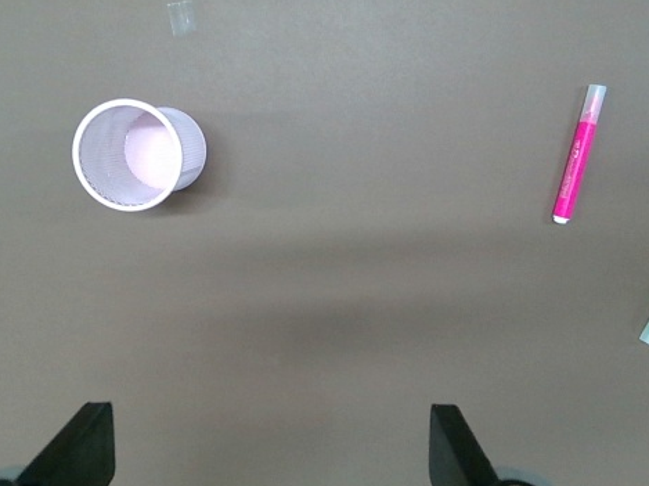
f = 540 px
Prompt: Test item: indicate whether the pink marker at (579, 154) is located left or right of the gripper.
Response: Right.

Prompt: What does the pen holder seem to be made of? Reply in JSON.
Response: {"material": "metal mesh"}

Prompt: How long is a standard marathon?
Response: About 42.2 km

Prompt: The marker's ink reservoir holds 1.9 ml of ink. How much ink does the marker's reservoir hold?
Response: The marker's reservoir holds 1.9 ml of ink.

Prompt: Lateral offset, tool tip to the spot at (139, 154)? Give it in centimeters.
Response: Left by 14.6 cm.

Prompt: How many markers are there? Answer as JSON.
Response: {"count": 1}

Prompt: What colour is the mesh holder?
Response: White

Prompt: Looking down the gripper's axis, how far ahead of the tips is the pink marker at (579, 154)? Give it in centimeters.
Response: Approximately 34.0 cm.

